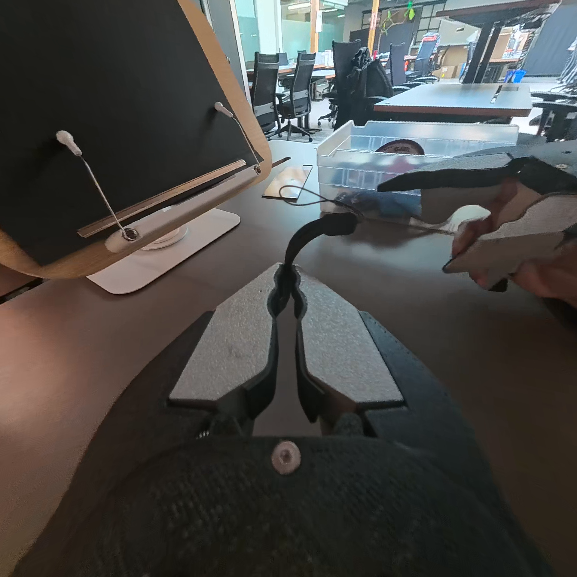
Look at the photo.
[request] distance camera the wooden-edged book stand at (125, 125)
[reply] 9.2in
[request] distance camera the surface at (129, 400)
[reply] 2.5in
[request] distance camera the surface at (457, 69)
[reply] 178.5in
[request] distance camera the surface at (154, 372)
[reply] 2.8in
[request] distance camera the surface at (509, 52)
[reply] 148.6in
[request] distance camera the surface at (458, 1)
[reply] 172.2in
